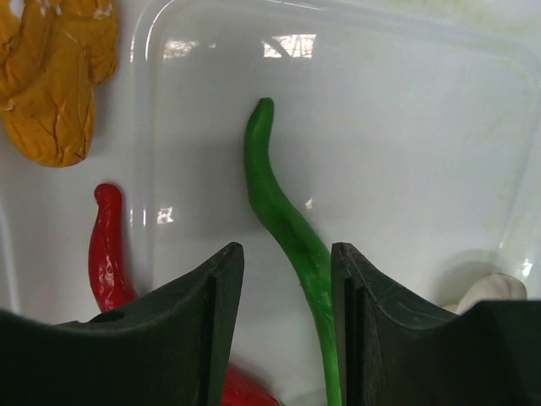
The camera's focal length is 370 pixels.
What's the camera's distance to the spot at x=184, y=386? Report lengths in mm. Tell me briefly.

Close to 82 mm.

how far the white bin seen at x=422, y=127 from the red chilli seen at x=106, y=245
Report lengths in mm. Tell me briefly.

~157 mm

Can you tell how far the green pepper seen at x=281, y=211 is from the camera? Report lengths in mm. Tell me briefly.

I'd say 168 mm.

